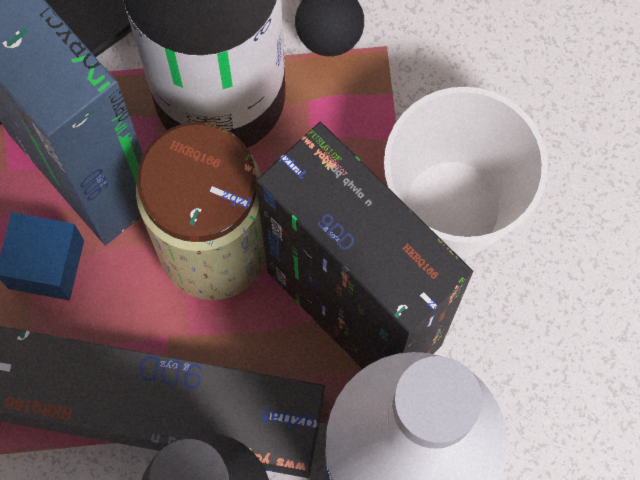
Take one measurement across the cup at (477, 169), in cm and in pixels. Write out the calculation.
Physical size ≈ 8.2 cm
Edge pixels: (411, 105), (525, 217)
Apparent size = √((525 - 411)² + (217 - 105)²) = 160 px
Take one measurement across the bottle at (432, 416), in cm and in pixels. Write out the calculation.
Physical size ≈ 7.1 cm
Edge pixels: (330, 416), (502, 416)
Apparent size = 502 - 330 = 172 px
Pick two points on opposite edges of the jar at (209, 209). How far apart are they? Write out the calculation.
Physical size ≈ 5.6 cm
Edge pixels: (141, 214), (258, 207)
Apparent size = √((258 - 141)² + (214 - 207)²) = 117 px
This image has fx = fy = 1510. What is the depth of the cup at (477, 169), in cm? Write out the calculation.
Distance from the camera = focal length × physical size / apparent size = 1510 × 8.2 / 160 = 77.4 cm
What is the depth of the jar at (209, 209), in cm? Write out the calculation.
Distance from the camera = focal length × physical size / apparent size = 1510 × 5.6 / 117 = 72.3 cm
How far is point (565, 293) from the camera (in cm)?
84.1
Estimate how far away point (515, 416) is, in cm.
82.3
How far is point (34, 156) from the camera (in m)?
0.81
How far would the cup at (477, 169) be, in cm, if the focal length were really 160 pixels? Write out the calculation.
Distance from the camera = focal length × physical size / apparent size = 160 × 8.2 / 160 = 8.2 cm
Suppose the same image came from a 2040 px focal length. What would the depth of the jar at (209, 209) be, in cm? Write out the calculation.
Distance from the camera = focal length × physical size / apparent size = 2040 × 5.6 / 117 = 97.6 cm
